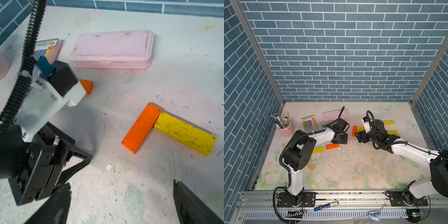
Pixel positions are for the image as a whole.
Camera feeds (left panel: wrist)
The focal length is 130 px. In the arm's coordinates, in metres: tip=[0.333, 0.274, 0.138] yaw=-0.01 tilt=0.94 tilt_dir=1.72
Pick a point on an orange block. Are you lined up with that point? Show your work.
Orange block: pixel (140, 128)
Going straight down, the gripper lands at: (135, 185)
Gap right in the image: about 0.014 m
Gap up in the image: about 0.085 m
Image right, in the arm's axes = (cos(yaw), sin(yaw)) = (cos(-0.01), sin(-0.01)) = (1.000, -0.010)
Image up, in the arm's axes = (-sin(yaw), cos(yaw)) = (0.010, 1.000)
Move = gap right * image right + gap up * image up = 0.014 * (1.000, -0.010) + 0.085 * (0.010, 1.000) = (0.015, 0.085) m
Goal = tip + move = (0.333, 0.274) + (0.015, 0.085) = (0.348, 0.359) m
Length of the move = sqrt(0.015^2 + 0.085^2) = 0.086 m
Lined up (within 0.02 m)? 0.086 >= 0.02, so no
